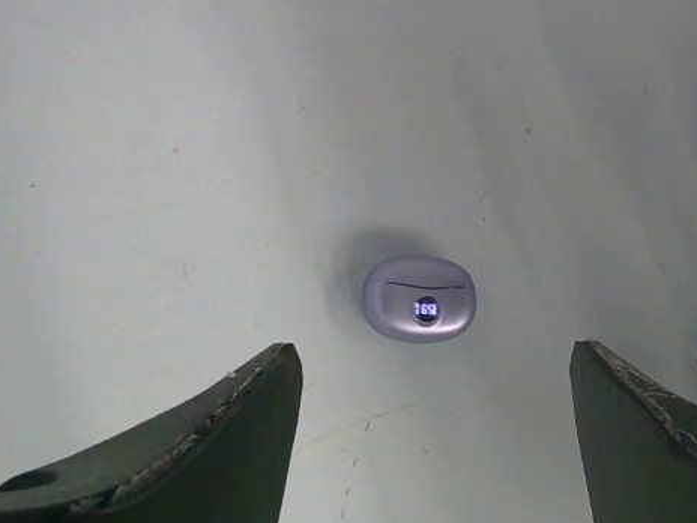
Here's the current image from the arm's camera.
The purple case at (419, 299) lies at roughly 34.5 centimetres from the camera.
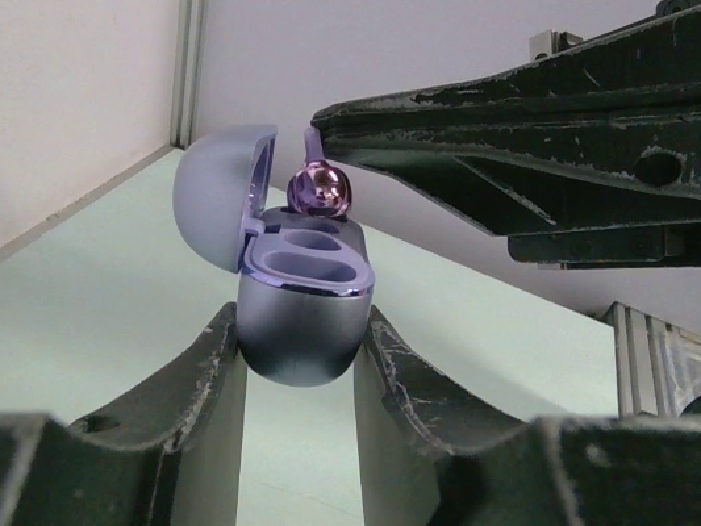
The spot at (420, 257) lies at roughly 82.7 centimetres from the camera.
